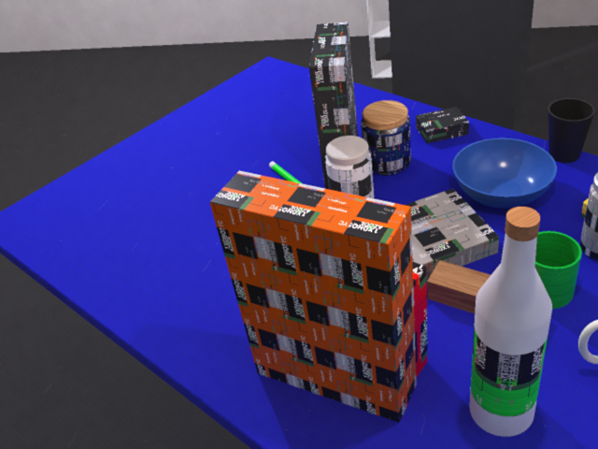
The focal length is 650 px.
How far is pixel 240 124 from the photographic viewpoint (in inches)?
54.11

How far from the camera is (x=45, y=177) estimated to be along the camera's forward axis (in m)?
2.707

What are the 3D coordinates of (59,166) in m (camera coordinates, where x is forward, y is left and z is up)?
(2.760, 0.994, 0.243)

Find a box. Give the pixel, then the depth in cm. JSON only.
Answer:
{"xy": [323, 288], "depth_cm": 68.7}

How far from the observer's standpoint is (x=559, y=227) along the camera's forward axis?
1.006 meters

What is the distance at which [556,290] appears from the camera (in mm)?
860

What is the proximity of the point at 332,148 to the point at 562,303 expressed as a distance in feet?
1.385

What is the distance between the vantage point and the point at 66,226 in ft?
3.867

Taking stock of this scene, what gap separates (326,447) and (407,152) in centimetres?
57.0

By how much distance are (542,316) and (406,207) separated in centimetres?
17.2

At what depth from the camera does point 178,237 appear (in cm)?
111.4

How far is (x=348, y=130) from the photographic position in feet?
3.530

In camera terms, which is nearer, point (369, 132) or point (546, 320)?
point (546, 320)

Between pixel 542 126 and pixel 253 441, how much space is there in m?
2.103

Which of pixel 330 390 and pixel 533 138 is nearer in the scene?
pixel 330 390

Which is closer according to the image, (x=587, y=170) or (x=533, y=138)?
(x=587, y=170)

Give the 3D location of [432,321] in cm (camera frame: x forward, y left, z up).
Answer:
(89.7, -18.5, -13.4)

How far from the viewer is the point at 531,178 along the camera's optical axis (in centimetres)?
108.9
